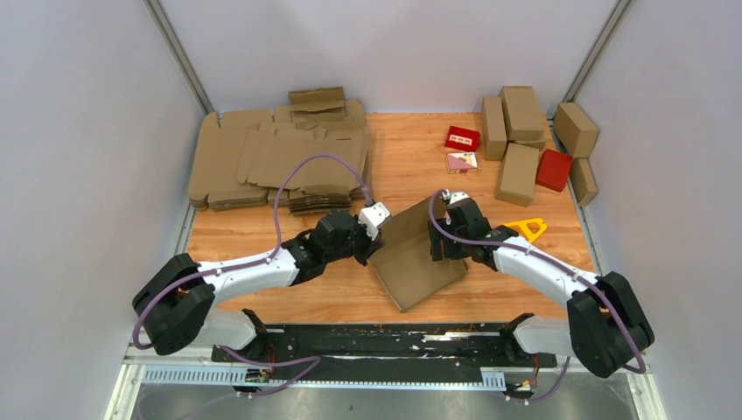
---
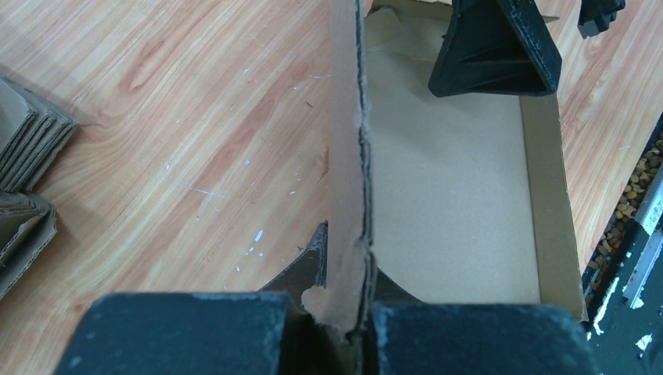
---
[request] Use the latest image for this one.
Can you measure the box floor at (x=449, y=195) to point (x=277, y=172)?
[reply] Roughly 0.126 metres
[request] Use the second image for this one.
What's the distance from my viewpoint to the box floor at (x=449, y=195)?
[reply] Roughly 0.243 metres
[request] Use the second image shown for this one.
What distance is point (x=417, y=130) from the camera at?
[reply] Roughly 0.252 metres
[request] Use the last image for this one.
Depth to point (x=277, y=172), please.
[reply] Roughly 0.247 metres
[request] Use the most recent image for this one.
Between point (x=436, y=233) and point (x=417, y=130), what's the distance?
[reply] Roughly 0.078 metres
